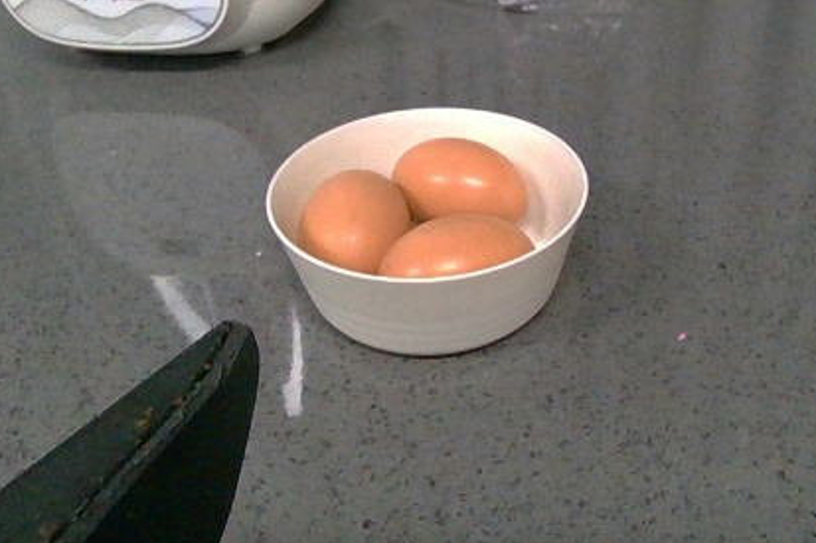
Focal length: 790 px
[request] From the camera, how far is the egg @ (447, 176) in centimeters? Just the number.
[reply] 31.2
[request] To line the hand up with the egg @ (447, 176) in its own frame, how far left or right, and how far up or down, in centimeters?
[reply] 2.9 to the left / 8.9 down
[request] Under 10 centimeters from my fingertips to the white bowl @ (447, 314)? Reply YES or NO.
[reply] NO
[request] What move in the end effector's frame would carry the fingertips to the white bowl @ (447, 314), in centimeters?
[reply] 2.5 to the left / 10.0 down / 12.3 forward
